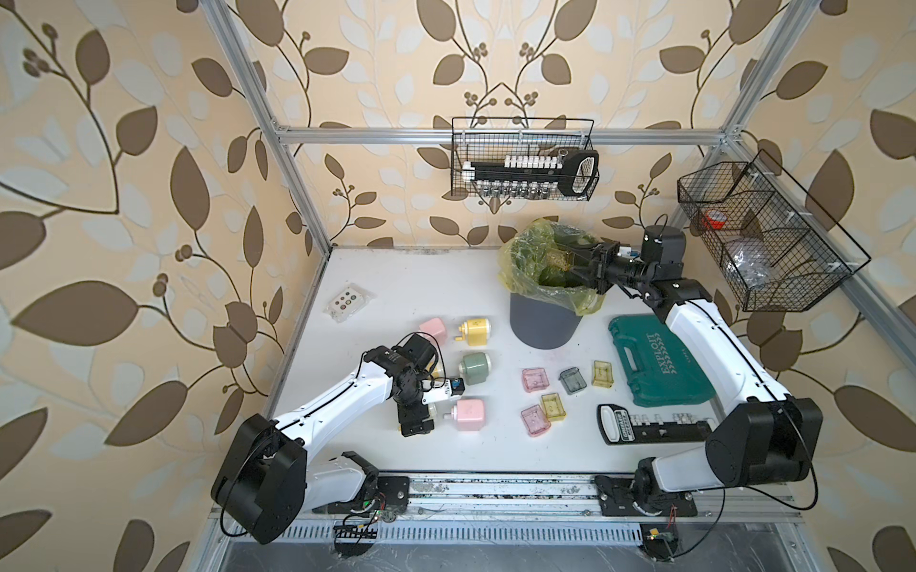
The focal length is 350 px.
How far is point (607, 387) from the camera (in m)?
0.91
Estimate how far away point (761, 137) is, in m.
0.85
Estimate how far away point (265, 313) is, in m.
0.93
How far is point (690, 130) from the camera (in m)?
0.93
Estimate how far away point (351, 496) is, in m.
0.62
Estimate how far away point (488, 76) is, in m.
0.83
